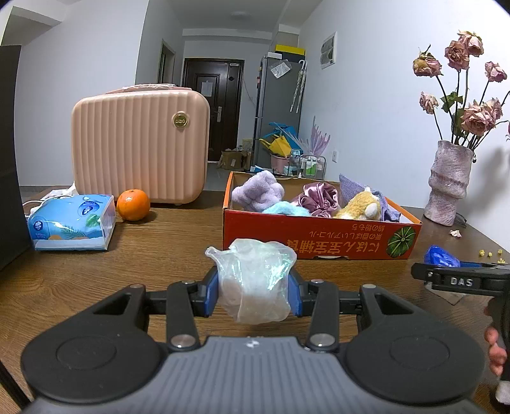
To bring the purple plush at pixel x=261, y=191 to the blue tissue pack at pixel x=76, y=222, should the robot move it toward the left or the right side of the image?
left

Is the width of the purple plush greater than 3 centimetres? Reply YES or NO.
YES

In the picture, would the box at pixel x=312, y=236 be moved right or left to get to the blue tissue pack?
left

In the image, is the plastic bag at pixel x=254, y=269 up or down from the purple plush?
down

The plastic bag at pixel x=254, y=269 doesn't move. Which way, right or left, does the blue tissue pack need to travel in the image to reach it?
right

